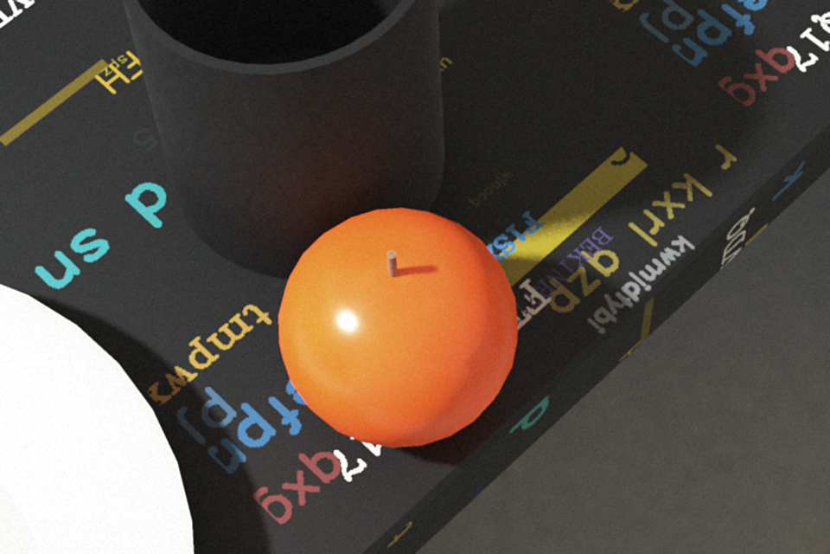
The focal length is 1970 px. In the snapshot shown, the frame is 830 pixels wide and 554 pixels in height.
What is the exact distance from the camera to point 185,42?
590 millimetres

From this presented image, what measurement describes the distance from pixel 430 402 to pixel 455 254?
0.132ft

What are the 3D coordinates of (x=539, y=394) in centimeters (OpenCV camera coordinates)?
(3.6, 3.4, 57.0)

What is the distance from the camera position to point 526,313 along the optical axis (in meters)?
0.582

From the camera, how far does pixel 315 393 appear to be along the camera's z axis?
53.0 centimetres

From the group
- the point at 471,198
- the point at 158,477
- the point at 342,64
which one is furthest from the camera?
the point at 471,198

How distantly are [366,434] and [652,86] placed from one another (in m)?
0.160

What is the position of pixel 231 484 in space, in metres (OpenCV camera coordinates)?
(-0.052, 0.059, 0.559)

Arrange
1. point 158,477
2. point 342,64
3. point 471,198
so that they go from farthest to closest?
1. point 471,198
2. point 158,477
3. point 342,64

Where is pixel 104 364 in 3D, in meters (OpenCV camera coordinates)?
(-0.087, 0.025, 0.553)

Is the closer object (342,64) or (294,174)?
(342,64)

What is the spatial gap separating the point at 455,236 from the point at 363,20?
0.339 ft

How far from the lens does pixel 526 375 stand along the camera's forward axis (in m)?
0.572

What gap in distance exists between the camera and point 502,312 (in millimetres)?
531

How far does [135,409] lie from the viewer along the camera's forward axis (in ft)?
1.793

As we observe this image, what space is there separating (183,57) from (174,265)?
0.354ft

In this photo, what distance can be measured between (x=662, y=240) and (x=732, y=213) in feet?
0.077

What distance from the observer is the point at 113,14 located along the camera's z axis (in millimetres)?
641

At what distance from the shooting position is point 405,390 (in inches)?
20.41

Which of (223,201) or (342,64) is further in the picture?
(223,201)

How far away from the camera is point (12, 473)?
55.7cm
